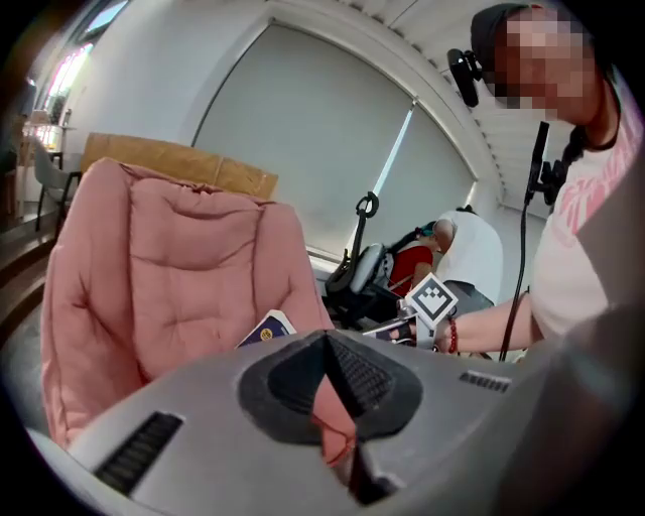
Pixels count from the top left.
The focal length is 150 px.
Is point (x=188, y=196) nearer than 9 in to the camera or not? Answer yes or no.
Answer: No
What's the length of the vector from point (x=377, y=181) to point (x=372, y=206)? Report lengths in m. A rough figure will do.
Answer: Roughly 0.64 m.
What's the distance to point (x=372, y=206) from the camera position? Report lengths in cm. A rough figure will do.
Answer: The depth is 94 cm.
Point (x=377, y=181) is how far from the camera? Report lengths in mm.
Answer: Somewhere near 1383 mm.
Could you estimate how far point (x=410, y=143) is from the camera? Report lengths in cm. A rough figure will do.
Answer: I'd say 128 cm.
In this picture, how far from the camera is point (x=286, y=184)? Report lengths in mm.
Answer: Approximately 1191 mm.
